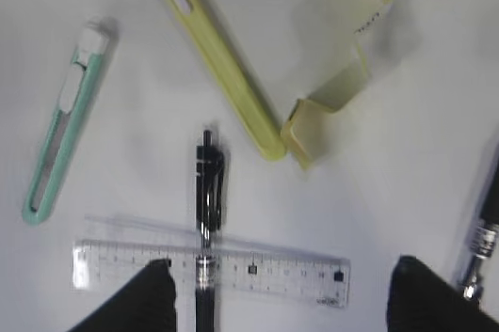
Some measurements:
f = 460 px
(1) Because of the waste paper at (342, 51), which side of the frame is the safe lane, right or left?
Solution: Left.
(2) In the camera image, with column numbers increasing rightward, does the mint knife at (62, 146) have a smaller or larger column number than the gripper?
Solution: Smaller.
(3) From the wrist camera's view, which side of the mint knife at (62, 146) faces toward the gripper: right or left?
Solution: Right.
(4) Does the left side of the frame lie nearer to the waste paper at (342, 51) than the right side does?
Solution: No.
